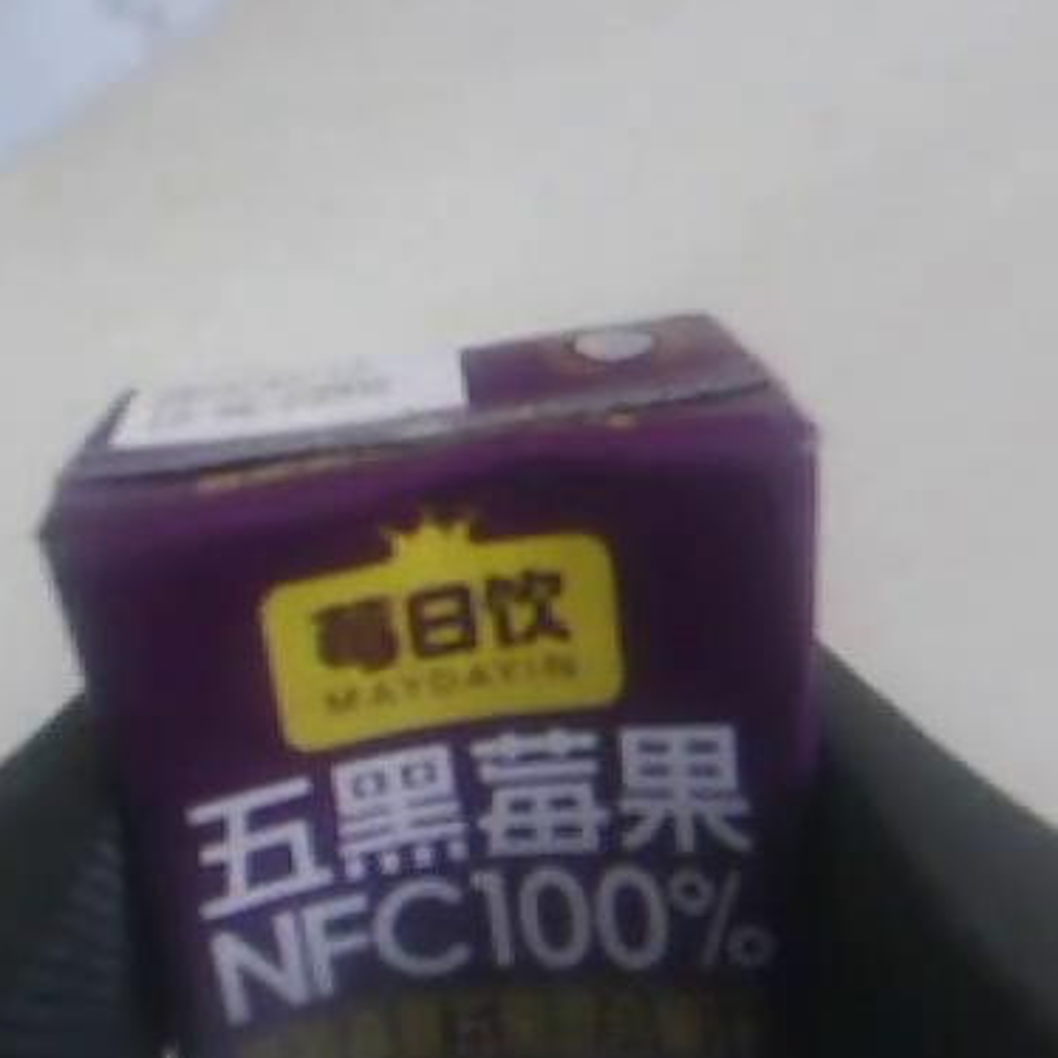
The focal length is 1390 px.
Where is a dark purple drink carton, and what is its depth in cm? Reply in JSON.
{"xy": [448, 632], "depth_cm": 9.1}
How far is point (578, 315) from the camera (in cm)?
20.2
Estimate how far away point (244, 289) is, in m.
0.19
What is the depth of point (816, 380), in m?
0.21
